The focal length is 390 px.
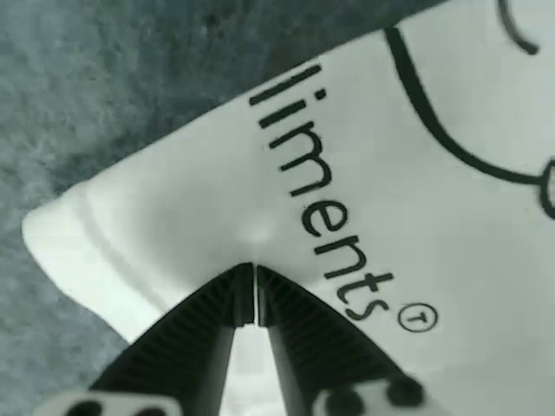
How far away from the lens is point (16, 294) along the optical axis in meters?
0.13

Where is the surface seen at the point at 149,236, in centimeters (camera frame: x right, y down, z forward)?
(-4.3, 0.9, 13.5)

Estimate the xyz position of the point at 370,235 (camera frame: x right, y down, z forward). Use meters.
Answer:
(0.029, 0.008, 0.118)

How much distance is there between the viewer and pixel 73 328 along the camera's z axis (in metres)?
0.13

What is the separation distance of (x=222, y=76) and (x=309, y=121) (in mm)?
26

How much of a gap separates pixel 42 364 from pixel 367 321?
11.5 cm

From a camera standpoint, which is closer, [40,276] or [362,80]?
[362,80]

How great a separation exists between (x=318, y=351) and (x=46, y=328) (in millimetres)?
93

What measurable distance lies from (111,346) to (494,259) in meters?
0.13

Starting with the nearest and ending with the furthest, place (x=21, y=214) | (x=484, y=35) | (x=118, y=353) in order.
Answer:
1. (x=484, y=35)
2. (x=21, y=214)
3. (x=118, y=353)

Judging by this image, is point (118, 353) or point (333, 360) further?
point (118, 353)

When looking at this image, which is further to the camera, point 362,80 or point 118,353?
point 118,353

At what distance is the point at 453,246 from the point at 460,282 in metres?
0.01

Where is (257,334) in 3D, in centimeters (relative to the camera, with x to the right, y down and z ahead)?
(-0.7, 4.8, 14.9)

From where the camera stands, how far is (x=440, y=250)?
0.12 metres

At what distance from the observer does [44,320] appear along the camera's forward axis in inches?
5.23

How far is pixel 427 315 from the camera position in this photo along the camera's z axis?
125mm

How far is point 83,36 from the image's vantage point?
0.329 ft

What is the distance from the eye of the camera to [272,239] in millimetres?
135

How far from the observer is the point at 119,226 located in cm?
13.2

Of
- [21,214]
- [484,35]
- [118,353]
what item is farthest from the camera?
[118,353]

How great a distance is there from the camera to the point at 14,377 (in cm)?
14.3

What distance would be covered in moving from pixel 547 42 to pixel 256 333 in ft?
0.42
